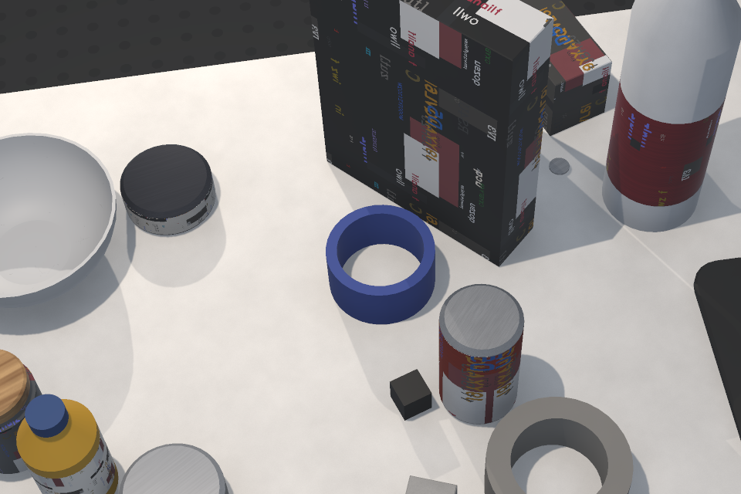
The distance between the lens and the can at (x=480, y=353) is 41.3 inches.
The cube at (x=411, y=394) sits 44.8 inches from the camera.
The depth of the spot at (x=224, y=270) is 49.0 inches.
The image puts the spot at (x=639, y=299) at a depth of 47.6 inches.
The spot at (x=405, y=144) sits 46.9 inches from the camera.
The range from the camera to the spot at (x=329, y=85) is 47.5 inches.
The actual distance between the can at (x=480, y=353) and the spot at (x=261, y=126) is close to 15.7 inches.
